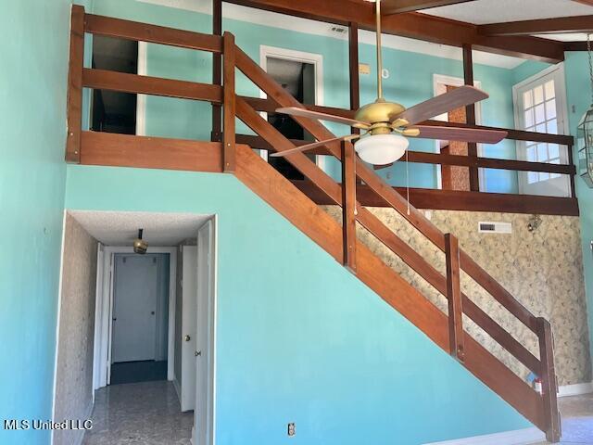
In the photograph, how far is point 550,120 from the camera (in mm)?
6441

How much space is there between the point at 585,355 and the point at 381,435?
393 cm

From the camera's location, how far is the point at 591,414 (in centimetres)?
484

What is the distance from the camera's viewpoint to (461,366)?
382cm

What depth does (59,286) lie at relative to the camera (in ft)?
9.77

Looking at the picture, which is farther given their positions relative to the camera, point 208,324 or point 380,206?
point 380,206

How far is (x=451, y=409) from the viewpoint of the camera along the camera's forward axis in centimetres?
377

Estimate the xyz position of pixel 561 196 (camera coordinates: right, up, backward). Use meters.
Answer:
(3.84, 0.38, -6.29)

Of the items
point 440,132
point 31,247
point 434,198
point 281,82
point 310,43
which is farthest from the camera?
point 281,82

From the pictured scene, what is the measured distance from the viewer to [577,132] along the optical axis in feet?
17.4

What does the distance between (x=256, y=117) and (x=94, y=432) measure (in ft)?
12.5

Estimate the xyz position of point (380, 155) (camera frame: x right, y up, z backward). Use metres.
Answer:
(0.50, 0.40, -2.57)

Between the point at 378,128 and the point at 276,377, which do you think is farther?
the point at 276,377

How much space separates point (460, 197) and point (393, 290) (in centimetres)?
206

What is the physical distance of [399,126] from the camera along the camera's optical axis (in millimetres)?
2633

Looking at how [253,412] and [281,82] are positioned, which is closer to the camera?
[253,412]

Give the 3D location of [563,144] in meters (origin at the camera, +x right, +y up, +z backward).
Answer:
(3.56, 1.04, -5.77)

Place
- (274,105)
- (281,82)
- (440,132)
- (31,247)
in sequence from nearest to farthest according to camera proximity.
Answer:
(31,247) → (440,132) → (274,105) → (281,82)

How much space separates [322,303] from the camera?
11.7ft

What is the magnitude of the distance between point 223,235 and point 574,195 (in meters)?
5.07

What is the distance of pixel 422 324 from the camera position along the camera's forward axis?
12.4ft

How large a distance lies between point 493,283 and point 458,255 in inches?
17.6

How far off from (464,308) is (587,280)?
3.25 metres
